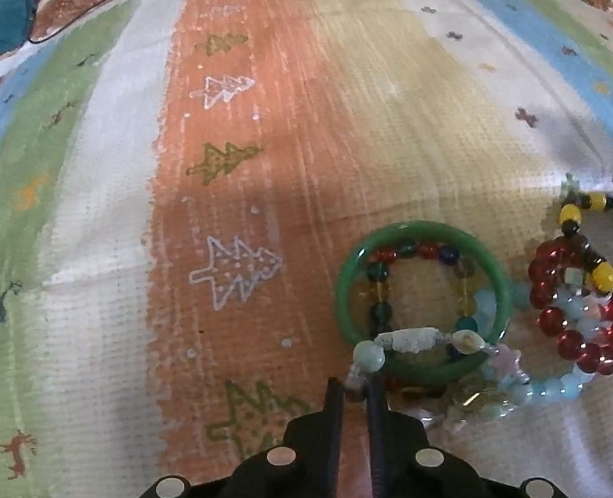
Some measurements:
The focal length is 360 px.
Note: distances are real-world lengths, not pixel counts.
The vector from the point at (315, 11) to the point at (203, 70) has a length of 12 centimeters.
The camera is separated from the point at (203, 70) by 23 centimeters.
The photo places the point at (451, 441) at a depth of 12 centimeters.
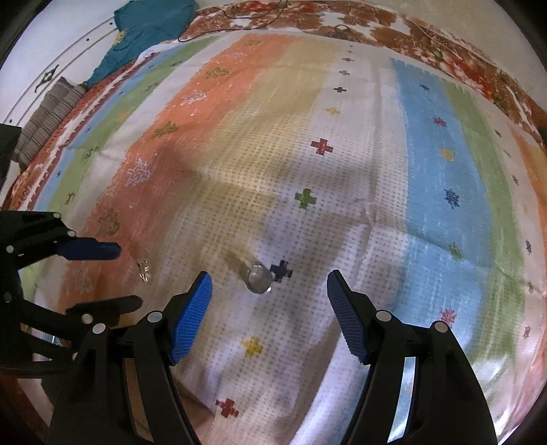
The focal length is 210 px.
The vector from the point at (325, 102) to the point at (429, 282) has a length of 21 centimeters.
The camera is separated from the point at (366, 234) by 14 centimeters.
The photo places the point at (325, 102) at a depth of 21 centimeters.
